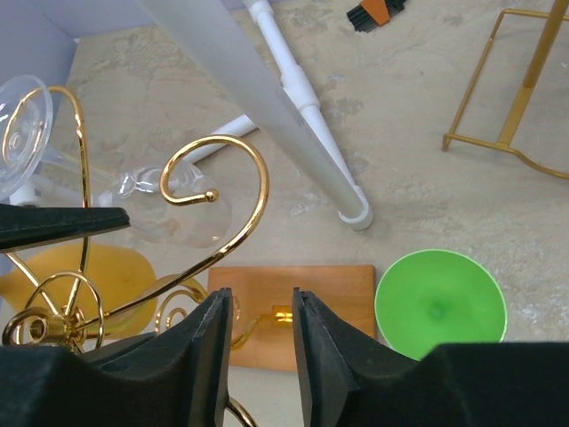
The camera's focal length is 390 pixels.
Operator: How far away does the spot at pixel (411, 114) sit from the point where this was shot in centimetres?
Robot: 47.9 centimetres
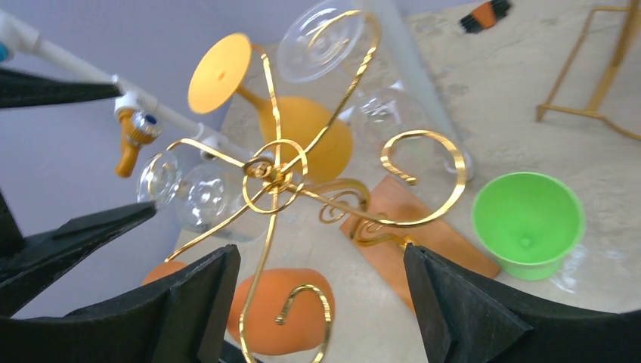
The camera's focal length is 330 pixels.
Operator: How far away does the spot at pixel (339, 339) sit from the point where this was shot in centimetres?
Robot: 49.8 centimetres
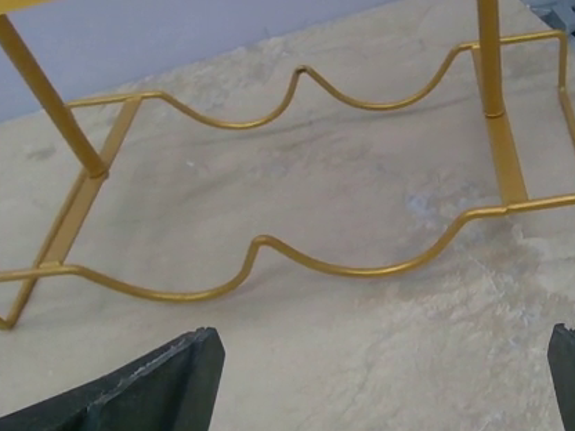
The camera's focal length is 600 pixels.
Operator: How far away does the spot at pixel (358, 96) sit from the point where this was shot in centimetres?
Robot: 43.6 centimetres
